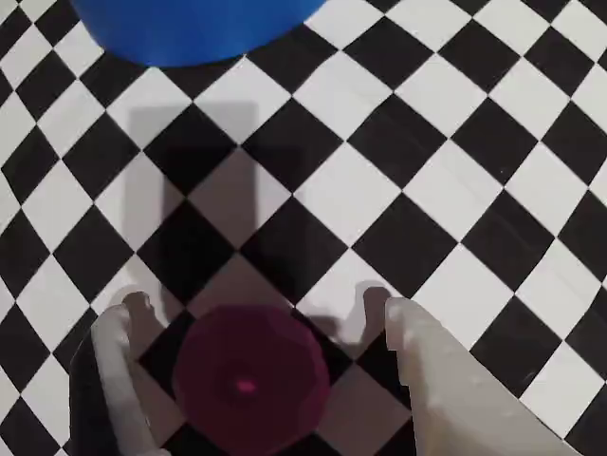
Question: Estimate how far pixel (539, 350) lies from pixel (124, 110) in the physical scene.
Answer: 13.4 cm.

Question: Where in the image can you see the pink ball?
Answer: (252, 386)

